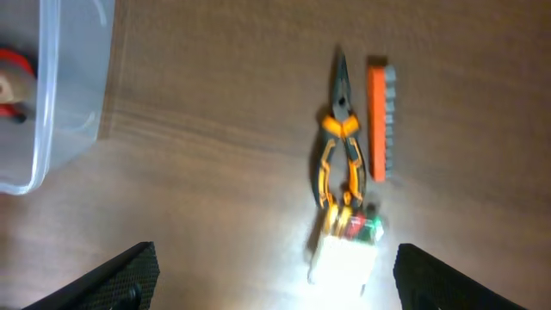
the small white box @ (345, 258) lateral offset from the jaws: Right: 8.4cm
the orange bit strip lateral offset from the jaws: Right: 10.7cm
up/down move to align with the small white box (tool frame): Down: 17.7cm
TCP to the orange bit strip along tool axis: 20.1cm
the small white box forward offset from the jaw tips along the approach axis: 17.6cm
